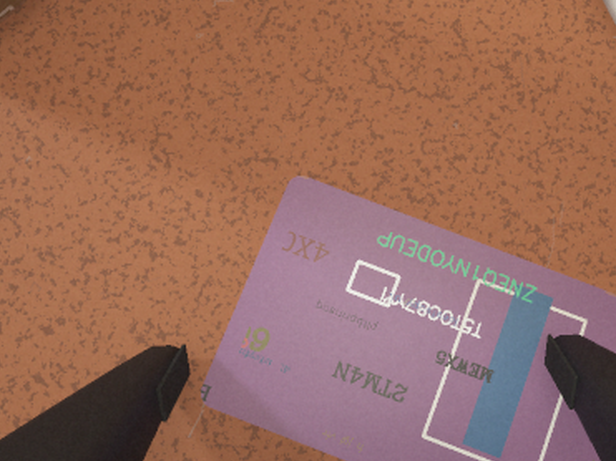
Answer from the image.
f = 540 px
Can you tell how far the card at (419, 359) is from the camera?
[1] 11.4 cm
[2] 24.3 cm
[3] 5.3 cm
[4] 2.5 cm
[1] 11.4 cm
how far apart the card at (419, 359) and the point at (399, 53)
[1] 23.8 cm
[2] 43.5 cm
[3] 7.1 cm
[4] 13.0 cm
[3] 7.1 cm
Range to the point at (538, 77)?
[1] 7.0 cm
[2] 21.7 cm
[3] 12.3 cm
[3] 12.3 cm
How far apart, point to point, are the point at (229, 15) and the point at (48, 296)?
[1] 3.5 cm
[2] 7.6 cm
[3] 5.1 cm
[4] 11.1 cm
[2] 7.6 cm
What's the distance from my viewpoint to the point at (522, 0)?
[1] 29.9 cm
[2] 8.3 cm
[3] 19.5 cm
[4] 12.7 cm
[4] 12.7 cm
How far away does the point at (469, 314) sit from the point where this was shot?
[1] 2.5 cm
[2] 5.3 cm
[3] 11.4 cm
[4] 1.2 cm
[3] 11.4 cm
Distance, the point at (522, 0) to the point at (538, 77)?
2.0 cm
Is the point at (399, 53) nearer than 9 cm to the camera or not?
[1] No
[2] Yes
[1] No
